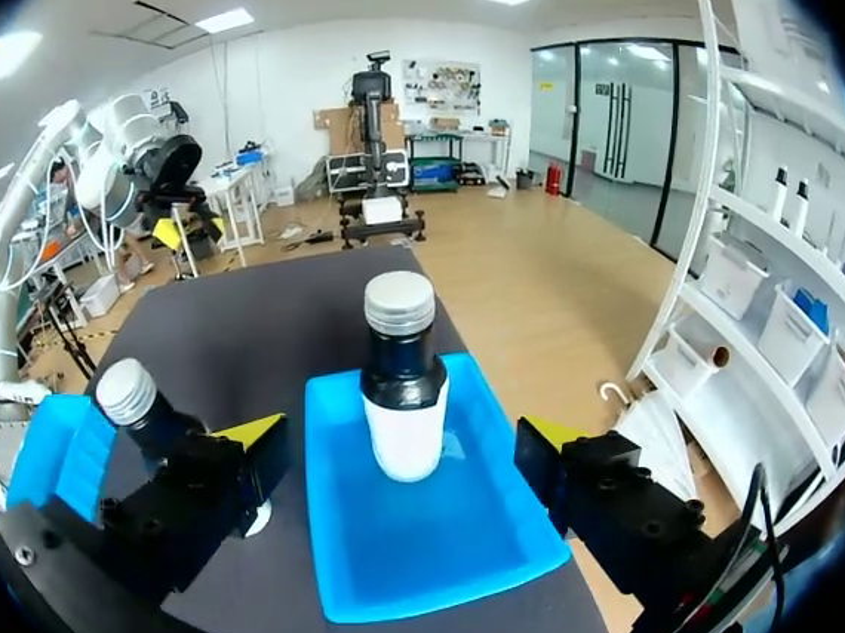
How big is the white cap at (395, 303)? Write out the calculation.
Physical span ≈ 3.8 cm
Edges: (365, 303), (435, 303)
Apparent span = 435 - 365 = 70 px
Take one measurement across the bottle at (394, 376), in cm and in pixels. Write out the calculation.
Physical span ≈ 5.8 cm
Edges: (360, 376), (446, 376)
Apparent span = 446 - 360 = 86 px
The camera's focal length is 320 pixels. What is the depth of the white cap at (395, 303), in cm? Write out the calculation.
Depth = focal length × physical span / apparent span = 320 × 3.8 / 70 = 17.4 cm
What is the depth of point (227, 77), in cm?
262.0
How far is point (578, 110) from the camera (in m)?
2.965
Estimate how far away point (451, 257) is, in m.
2.314
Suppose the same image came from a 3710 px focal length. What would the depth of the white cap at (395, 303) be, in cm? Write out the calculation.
Depth = focal length × physical span / apparent span = 3710 × 3.8 / 70 = 201.4 cm
